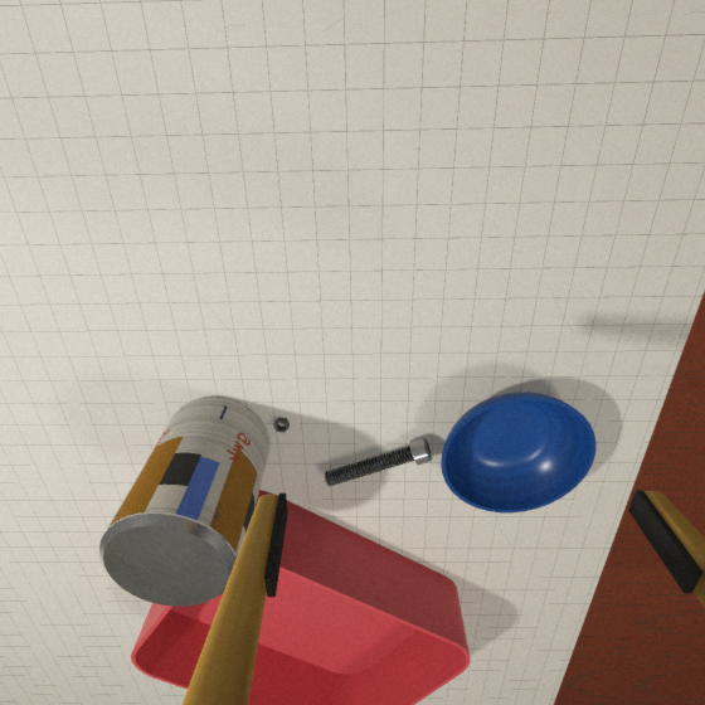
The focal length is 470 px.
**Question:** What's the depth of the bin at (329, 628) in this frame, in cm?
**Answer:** Roughly 45.6 cm from the viewpoint.

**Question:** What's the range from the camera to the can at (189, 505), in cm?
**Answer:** It's about 24.3 cm away.

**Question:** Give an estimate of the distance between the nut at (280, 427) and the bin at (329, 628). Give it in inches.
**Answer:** approx 9.7 in

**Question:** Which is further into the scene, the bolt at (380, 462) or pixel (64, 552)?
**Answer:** That's pixel (64, 552).

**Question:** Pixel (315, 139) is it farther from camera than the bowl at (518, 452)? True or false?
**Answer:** False

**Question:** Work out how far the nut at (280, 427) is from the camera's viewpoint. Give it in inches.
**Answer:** It's 13.3 in away.

